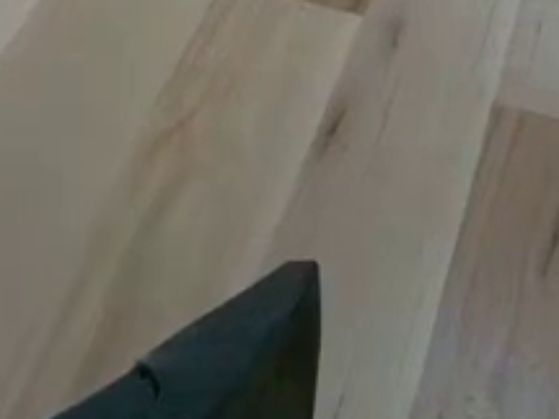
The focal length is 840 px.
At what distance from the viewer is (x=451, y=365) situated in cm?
19.2

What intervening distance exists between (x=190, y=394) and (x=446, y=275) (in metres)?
0.141

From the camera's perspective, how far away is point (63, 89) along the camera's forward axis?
0.237 meters

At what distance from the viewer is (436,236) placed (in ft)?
0.686

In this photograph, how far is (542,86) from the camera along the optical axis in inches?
9.12

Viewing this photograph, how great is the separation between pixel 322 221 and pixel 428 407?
0.175 ft

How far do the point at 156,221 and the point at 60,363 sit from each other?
4.0 cm

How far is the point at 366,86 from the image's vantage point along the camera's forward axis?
0.767 feet

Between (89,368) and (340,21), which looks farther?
(340,21)

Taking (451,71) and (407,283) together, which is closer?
(407,283)

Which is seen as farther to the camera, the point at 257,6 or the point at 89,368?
the point at 257,6

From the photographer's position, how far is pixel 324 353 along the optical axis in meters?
0.196

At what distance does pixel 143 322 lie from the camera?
0.202 m

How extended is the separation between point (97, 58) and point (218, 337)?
6.84 inches

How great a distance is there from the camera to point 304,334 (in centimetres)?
9.2

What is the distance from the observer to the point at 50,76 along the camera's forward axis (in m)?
0.240

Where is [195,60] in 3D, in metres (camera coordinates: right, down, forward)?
(-0.023, -0.042, 0.241)

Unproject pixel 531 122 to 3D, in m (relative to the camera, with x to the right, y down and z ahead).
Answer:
(0.070, -0.024, 0.225)

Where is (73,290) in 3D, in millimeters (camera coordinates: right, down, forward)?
(-47, 19, 207)

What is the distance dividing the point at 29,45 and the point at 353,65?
0.295 ft

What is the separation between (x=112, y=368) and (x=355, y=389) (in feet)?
0.178
